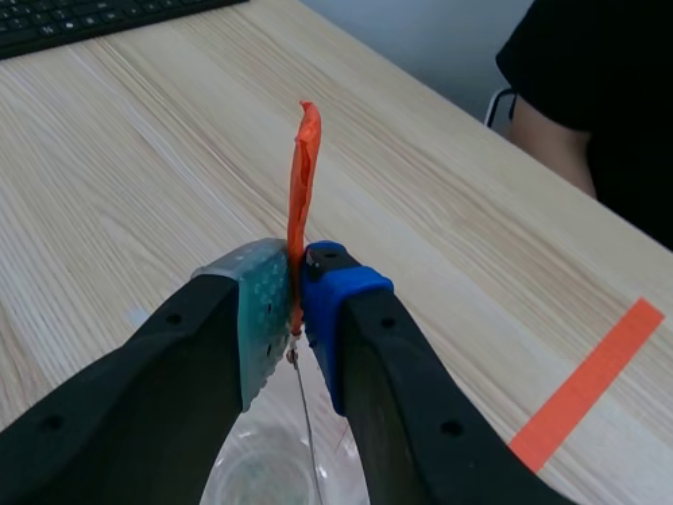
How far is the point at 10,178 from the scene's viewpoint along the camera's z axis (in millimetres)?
380

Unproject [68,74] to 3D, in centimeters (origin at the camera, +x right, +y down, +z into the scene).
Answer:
(-23.6, -15.6, 46.4)

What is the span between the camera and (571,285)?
37.5 cm

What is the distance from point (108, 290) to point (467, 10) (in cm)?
62.2

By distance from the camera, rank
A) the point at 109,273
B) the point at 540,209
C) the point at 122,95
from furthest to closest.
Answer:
1. the point at 122,95
2. the point at 540,209
3. the point at 109,273

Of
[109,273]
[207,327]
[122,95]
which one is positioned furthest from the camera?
[122,95]

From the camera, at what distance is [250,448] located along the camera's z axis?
10.93 inches

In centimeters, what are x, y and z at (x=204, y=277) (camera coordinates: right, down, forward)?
(-2.5, 0.5, 10.2)

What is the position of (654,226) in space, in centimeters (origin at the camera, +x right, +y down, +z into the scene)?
(31.0, -2.6, 50.3)

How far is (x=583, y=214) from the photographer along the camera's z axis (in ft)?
1.39

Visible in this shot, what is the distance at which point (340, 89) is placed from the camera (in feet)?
1.63

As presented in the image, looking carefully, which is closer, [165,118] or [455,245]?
[455,245]

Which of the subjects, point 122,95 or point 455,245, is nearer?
point 455,245

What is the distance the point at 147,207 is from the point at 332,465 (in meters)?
0.22

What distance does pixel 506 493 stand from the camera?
0.06 meters

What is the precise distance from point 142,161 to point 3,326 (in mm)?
157

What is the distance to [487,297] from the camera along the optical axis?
0.36m

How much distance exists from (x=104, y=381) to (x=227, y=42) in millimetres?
512

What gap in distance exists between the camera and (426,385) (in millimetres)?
73

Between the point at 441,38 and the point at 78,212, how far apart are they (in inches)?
22.85

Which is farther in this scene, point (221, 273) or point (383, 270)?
point (383, 270)

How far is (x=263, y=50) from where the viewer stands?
1.717ft

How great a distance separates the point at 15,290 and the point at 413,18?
618 millimetres
